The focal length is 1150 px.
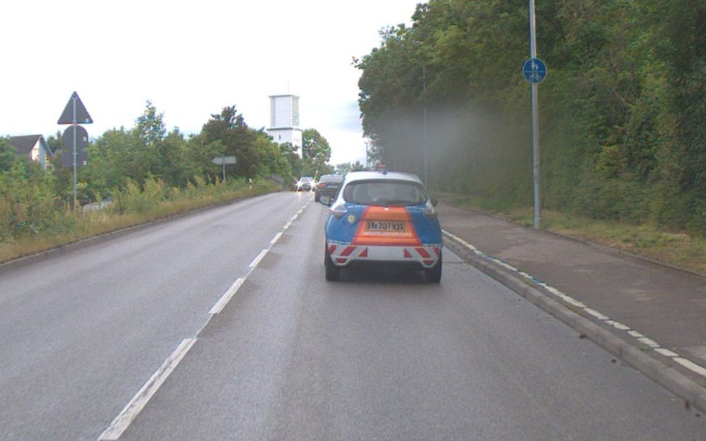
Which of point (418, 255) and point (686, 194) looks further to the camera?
point (686, 194)

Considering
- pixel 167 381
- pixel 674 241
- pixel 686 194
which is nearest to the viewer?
pixel 167 381

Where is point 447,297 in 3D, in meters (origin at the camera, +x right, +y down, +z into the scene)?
(1.22, 0.95, 14.95)

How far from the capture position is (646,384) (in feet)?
28.7

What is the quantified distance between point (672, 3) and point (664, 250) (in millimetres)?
5443

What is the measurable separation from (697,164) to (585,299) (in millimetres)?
8656

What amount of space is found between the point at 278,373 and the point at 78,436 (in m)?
2.31

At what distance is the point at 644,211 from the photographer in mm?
24984

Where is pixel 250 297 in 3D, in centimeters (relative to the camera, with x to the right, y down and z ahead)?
(-129, 92, 1455)

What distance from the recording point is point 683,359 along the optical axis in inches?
361

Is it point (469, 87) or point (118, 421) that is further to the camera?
point (469, 87)

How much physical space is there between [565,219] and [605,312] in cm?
1862

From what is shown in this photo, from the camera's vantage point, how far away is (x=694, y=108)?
21324mm

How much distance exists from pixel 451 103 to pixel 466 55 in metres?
13.8

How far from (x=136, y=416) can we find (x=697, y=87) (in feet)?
51.7

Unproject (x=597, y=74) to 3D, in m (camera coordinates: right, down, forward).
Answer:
(6.93, -3.95, 32.59)

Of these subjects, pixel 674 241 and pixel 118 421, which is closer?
pixel 118 421

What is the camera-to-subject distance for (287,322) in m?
12.3

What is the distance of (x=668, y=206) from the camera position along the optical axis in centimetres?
2307

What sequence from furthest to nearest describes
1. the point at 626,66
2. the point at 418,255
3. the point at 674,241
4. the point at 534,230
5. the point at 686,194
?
the point at 626,66 > the point at 534,230 > the point at 686,194 > the point at 674,241 > the point at 418,255

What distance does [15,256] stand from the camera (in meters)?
19.0

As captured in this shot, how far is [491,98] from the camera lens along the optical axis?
48.8 meters

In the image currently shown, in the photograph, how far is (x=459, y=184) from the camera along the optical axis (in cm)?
5760
